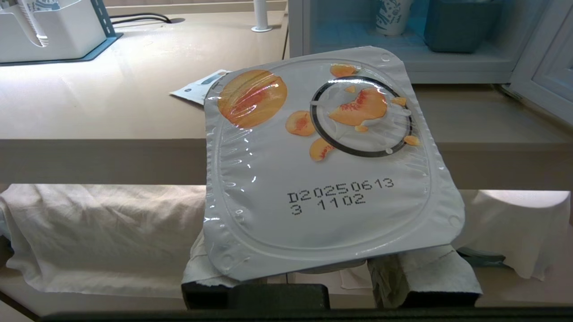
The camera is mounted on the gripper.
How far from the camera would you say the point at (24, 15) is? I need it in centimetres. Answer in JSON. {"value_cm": 61}
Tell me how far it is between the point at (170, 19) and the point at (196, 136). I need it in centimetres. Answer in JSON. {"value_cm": 67}
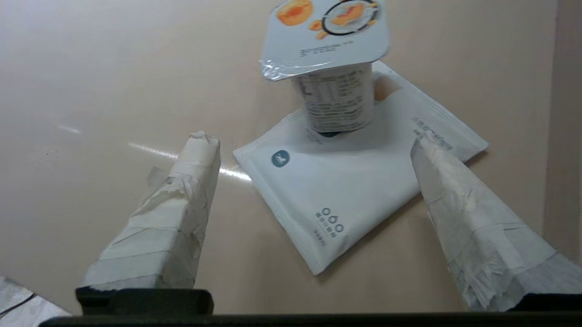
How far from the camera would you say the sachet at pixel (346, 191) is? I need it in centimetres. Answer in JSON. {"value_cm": 18}
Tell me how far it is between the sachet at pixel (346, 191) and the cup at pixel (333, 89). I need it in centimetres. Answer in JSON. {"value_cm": 6}
